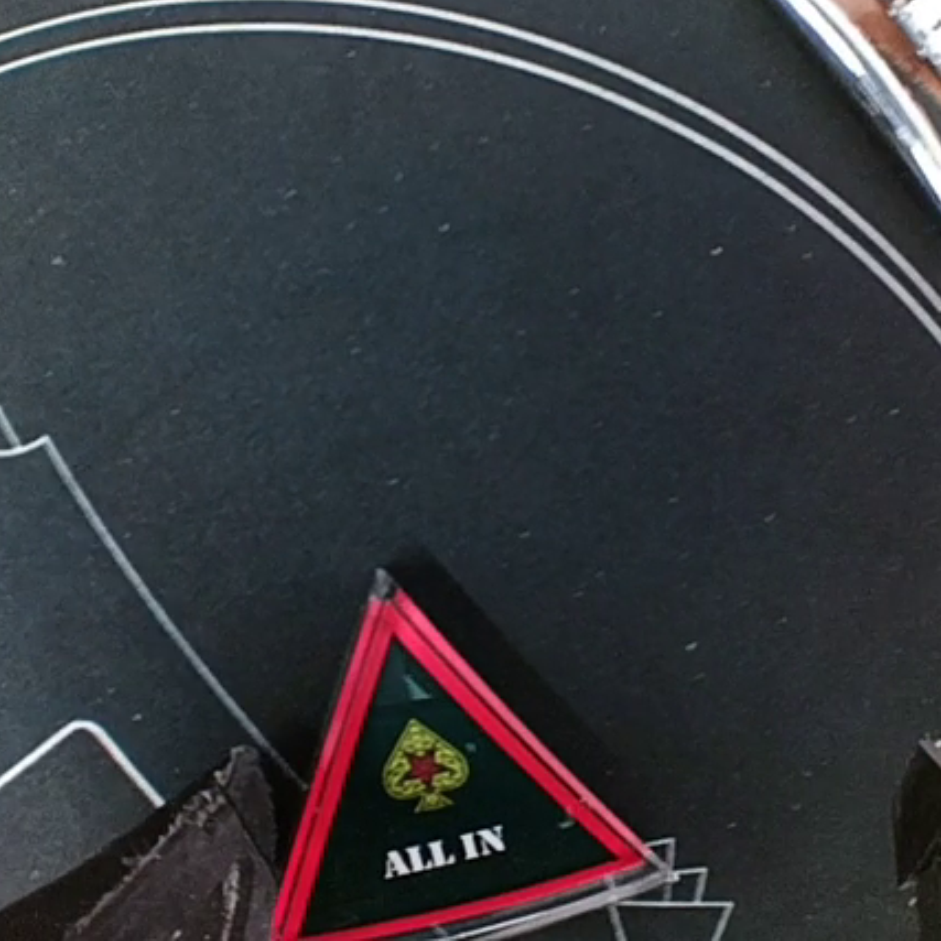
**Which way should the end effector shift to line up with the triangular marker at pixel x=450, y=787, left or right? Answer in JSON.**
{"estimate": "left"}

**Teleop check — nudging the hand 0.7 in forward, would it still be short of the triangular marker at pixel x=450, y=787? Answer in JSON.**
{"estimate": false}

